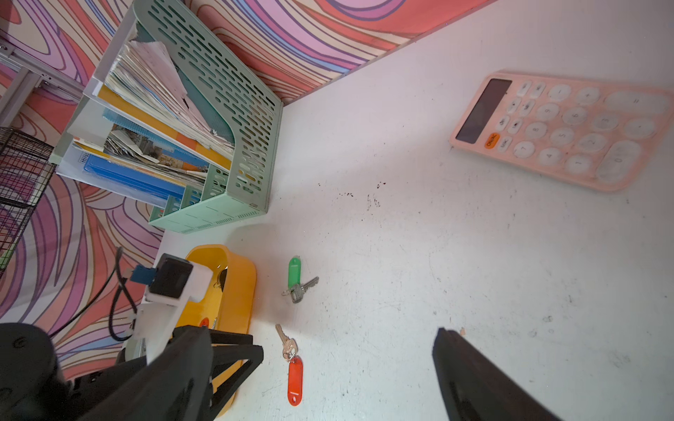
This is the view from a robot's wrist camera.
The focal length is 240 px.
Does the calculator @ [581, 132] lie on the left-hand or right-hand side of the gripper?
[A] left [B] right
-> [B]
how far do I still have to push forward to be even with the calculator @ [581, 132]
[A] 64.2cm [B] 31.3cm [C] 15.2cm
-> [C]
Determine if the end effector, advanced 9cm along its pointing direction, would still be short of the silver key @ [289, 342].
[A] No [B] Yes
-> [B]
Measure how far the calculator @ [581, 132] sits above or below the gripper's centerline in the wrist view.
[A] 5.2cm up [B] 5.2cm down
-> [A]
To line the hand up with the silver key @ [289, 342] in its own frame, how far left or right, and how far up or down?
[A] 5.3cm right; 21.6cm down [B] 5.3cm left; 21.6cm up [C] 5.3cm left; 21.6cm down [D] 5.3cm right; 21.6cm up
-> [C]
